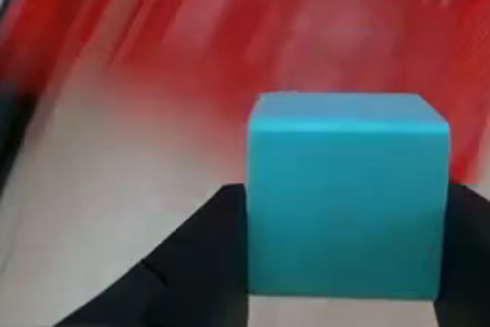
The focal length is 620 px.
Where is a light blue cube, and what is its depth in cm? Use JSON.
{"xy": [347, 195], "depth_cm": 9.6}
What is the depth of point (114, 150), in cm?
24.1
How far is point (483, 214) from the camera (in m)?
0.090
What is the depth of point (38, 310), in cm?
22.5
